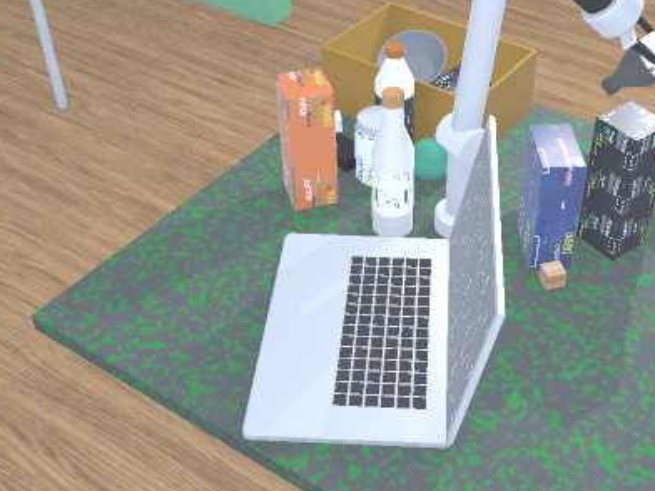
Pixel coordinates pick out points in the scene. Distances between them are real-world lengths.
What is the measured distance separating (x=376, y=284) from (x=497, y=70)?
1.730ft

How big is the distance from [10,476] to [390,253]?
96.6 cm

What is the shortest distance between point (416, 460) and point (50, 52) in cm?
200.5

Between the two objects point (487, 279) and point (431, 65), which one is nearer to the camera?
point (487, 279)

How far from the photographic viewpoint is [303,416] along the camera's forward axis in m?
1.117

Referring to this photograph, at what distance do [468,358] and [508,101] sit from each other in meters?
0.613

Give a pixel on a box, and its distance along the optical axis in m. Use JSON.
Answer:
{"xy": [308, 137], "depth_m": 1.341}

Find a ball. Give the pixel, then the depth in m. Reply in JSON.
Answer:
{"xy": [430, 159], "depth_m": 1.420}

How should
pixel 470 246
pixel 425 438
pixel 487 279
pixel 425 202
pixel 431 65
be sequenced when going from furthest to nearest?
1. pixel 431 65
2. pixel 425 202
3. pixel 470 246
4. pixel 425 438
5. pixel 487 279

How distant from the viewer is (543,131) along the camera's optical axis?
1244mm

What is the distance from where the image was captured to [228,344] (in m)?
1.224

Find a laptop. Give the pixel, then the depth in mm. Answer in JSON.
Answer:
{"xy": [383, 329], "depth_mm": 1213}

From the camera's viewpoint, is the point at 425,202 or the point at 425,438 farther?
the point at 425,202

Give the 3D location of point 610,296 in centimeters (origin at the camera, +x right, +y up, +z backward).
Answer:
(38.6, -7.0, -125.6)

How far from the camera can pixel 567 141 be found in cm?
122.5

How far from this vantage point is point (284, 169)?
4.705 feet

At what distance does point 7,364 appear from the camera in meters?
2.070

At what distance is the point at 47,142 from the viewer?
2689 mm

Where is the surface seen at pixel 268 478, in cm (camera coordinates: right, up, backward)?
(-11.1, -44.3, -181.9)

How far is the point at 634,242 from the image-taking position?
4.319ft
